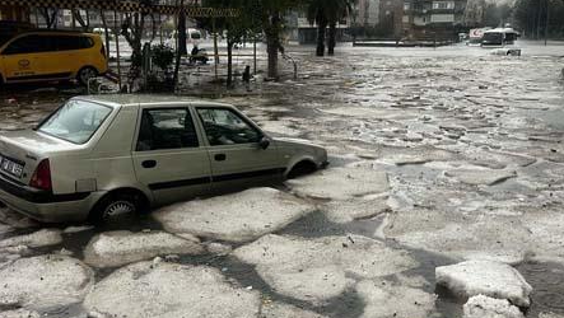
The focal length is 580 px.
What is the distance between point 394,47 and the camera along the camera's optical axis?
7065cm

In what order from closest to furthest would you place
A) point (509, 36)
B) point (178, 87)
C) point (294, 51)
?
point (178, 87) → point (294, 51) → point (509, 36)

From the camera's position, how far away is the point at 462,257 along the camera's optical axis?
17.5 ft

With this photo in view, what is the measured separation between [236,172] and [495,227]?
3.04 m

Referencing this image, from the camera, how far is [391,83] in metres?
23.9

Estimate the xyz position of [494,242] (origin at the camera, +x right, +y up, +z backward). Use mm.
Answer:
(2108, -826, -5682)

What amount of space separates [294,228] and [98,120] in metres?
2.36

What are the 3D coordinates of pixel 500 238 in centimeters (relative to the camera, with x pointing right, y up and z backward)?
(221, -80, -578)

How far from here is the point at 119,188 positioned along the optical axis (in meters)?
6.03

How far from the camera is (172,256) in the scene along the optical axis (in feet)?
17.4

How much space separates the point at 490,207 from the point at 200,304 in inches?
157

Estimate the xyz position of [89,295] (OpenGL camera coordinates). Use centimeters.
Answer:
(-149, -106, -453)

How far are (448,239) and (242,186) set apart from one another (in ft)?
8.70

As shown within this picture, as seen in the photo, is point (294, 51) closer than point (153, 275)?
No

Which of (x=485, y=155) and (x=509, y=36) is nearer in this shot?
(x=485, y=155)

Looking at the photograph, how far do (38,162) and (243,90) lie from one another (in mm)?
14861

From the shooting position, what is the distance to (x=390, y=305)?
4.38 m

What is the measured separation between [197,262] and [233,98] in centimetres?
1311

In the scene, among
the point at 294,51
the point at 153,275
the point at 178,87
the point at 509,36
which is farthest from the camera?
the point at 509,36

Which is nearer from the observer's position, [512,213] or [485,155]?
[512,213]

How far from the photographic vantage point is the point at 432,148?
10360 millimetres

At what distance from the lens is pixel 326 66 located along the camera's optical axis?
3403 cm

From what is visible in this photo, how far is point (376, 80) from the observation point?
25.1 metres
